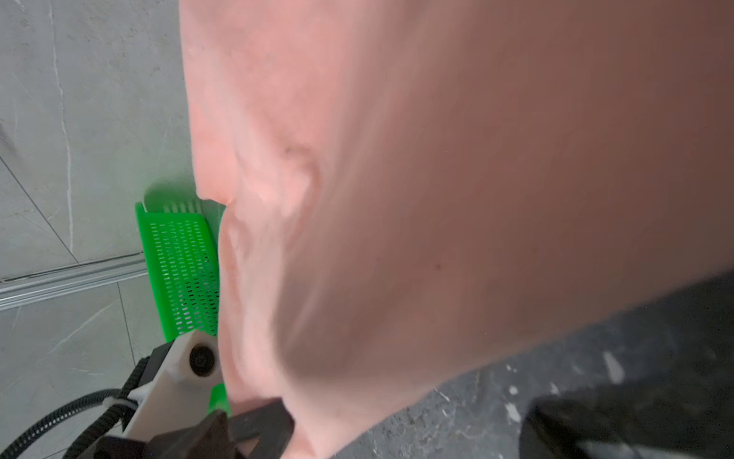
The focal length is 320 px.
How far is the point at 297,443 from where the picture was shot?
135 millimetres

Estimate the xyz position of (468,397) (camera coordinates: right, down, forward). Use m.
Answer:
(0.036, 0.056, 0.109)

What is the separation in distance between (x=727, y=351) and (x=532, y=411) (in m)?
0.049

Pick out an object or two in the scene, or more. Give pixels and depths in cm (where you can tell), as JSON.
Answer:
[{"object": "peach cloth", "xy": [483, 157]}, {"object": "green basket", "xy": [179, 264], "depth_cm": 50.9}]

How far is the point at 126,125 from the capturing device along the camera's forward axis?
458 mm

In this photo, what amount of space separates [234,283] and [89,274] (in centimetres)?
69.6

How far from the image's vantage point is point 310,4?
120mm

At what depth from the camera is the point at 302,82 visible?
0.129 metres

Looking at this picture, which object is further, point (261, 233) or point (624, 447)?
point (261, 233)

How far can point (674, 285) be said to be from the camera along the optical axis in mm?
57

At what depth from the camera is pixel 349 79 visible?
0.112 meters

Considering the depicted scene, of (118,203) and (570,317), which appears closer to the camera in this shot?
(570,317)

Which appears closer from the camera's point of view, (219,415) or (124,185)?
(219,415)

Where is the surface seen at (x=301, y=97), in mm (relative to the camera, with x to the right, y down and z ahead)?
(-26, -49, 130)

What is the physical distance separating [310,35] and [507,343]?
12.0cm

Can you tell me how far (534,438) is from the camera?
8.5cm

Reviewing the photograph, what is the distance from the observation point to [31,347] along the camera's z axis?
594 mm
